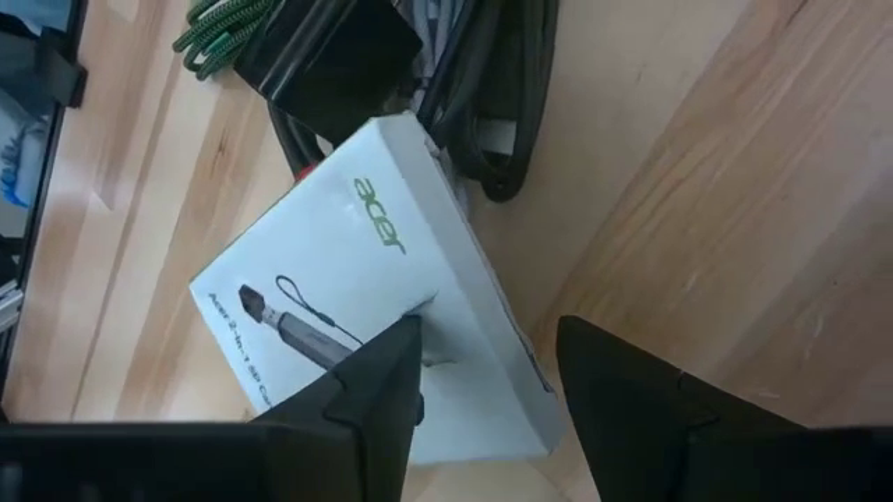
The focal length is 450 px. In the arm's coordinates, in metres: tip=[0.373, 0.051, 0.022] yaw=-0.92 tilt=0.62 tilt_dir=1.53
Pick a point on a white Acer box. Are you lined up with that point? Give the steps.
White Acer box: at (377, 307)
Spot straight below the gripper: (491, 331)
Gap right in the image ≈ -0.022 m
Gap up in the image ≈ 0.007 m
Image right, in the arm's axes = (cos(yaw), sin(yaw)) = (cos(-0.92), sin(-0.92)) = (0.606, -0.796)
Image up, in the arm's axes = (-sin(yaw), cos(yaw)) = (0.796, 0.606)
Move = gap right · image right + gap up · image up = -0.022 · (0.606, -0.796) + 0.007 · (0.796, 0.606) = (-0.008, 0.022) m
Target = tip + move = (0.373, 0.051) + (-0.008, 0.022) = (0.365, 0.073) m
Length of the move = √((-0.008)² + 0.022²) = 0.023 m
Lined up (within 0.02 m)? 0.023 ≥ 0.02, so no
